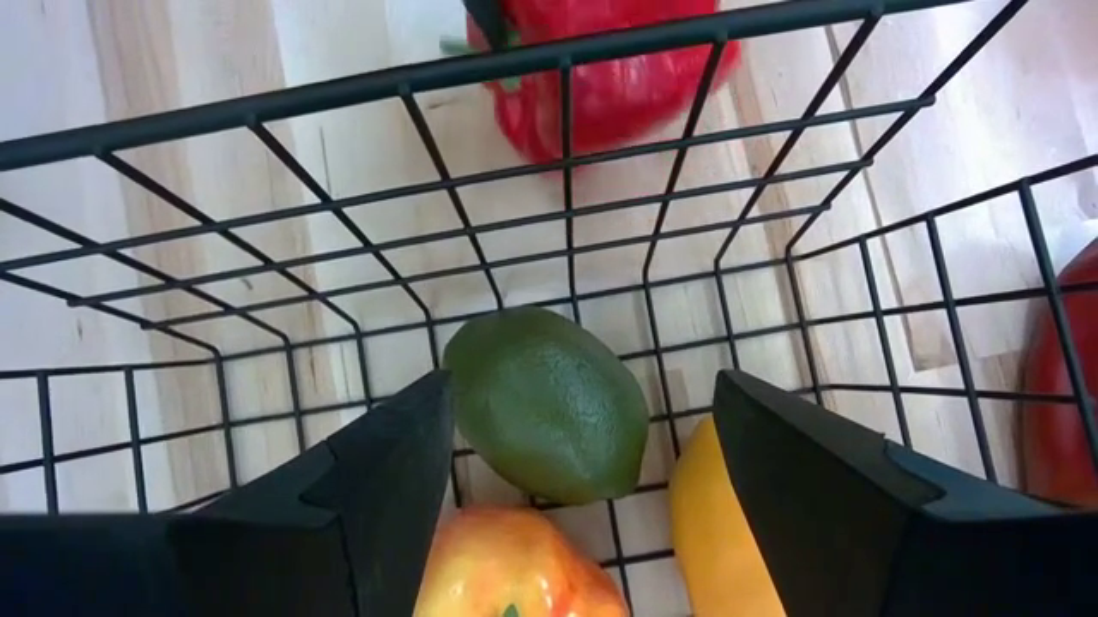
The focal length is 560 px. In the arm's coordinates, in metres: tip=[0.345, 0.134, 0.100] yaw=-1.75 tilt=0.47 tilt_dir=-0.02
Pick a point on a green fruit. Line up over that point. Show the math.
Green fruit: at (551, 410)
Spot straight below the gripper: (597, 386)
Offset right in the image: about -0.014 m
Offset up in the image: about -0.008 m
Image right, in the arm's axes = (cos(yaw), sin(yaw)) = (cos(-1.75), sin(-1.75)) = (-0.178, -0.984)
Image up, in the arm's axes = (-sin(yaw), cos(yaw)) = (0.984, -0.178)
Move = offset right * image right + offset up * image up = -0.014 * (-0.178, -0.984) + (-0.008) * (0.984, -0.178) = (-0.005, 0.015) m
Goal = tip + move = (0.345, 0.134) + (-0.005, 0.015) = (0.340, 0.149) m
Length of the move = sqrt((-0.005)^2 + 0.015^2) = 0.016 m
Already lined up (within 0.02 m)? 0.016 < 0.02, so yes
